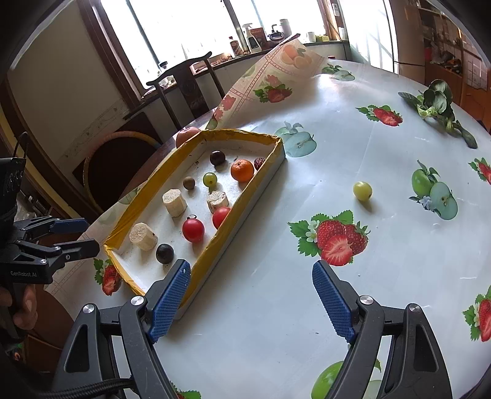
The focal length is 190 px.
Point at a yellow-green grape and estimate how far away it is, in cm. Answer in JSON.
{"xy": [362, 190], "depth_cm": 20.2}
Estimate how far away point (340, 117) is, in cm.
28.8
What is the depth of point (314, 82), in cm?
35.8
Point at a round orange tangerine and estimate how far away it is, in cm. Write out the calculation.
Pixel: (242, 169)
Edges: (242, 159), (242, 182)
Size in the image = 182 - 159 = 23 px
Real size ≈ 3.5 cm
Distance from the camera = focal length * real size / size in the image = 190 * 3.5 / 23 = 28.9 cm
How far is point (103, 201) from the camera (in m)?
1.272
